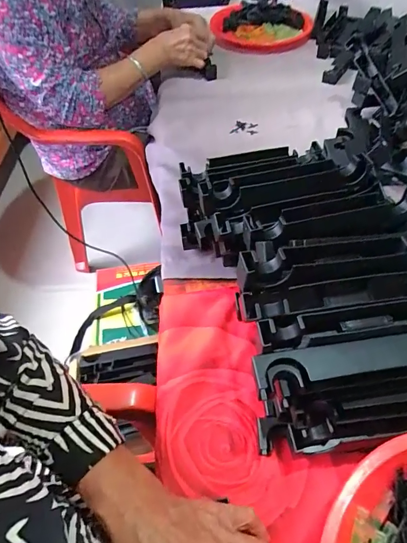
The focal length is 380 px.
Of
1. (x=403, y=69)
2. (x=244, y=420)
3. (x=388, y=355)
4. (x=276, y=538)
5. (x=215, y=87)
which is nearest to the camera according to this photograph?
(x=388, y=355)

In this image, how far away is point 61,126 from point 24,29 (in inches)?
7.48

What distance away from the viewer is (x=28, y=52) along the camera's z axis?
67.2 cm

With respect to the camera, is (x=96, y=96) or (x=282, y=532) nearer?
(x=282, y=532)

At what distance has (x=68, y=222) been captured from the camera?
1107 millimetres

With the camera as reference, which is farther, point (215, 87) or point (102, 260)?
point (102, 260)

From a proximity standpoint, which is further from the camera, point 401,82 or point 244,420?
point 401,82

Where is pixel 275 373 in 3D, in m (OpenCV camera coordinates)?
(0.060, 0.084, 0.317)

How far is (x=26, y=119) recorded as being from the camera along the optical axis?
841mm

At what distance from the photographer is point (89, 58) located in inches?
31.31

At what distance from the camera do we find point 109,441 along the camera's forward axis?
338 mm

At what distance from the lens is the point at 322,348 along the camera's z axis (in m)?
0.314

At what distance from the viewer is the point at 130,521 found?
299mm

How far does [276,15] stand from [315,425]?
3.471ft

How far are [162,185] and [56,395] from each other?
0.429 meters

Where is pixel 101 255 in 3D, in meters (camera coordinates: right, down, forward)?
(-0.342, -0.056, 1.279)

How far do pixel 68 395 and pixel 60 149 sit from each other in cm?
68.2

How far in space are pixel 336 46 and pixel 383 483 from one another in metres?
0.902

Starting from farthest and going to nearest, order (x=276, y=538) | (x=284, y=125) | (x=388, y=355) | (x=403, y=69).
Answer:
(x=284, y=125) → (x=403, y=69) → (x=276, y=538) → (x=388, y=355)

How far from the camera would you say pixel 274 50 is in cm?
91.0

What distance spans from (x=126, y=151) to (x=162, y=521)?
71.7 centimetres

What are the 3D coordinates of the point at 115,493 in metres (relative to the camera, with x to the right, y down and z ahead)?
(-0.069, 0.176, 0.310)

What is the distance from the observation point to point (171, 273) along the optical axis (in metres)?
0.522
